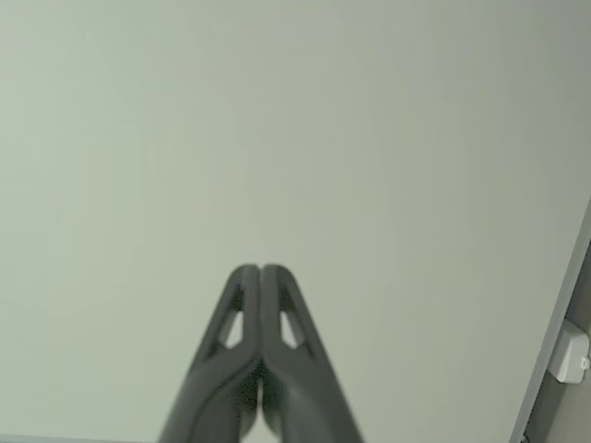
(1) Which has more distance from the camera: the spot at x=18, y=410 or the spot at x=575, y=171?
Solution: The spot at x=18, y=410.
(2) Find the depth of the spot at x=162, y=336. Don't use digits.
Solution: Eight hundred fifty-six millimetres.
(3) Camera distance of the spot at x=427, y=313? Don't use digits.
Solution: Eight hundred forty-six millimetres.
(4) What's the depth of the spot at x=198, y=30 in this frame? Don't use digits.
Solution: Six hundred fifty-five millimetres.
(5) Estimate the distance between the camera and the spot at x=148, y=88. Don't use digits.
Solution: Six hundred eighty-three millimetres.
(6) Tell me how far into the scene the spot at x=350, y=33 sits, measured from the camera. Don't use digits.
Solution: Six hundred sixty-three millimetres.
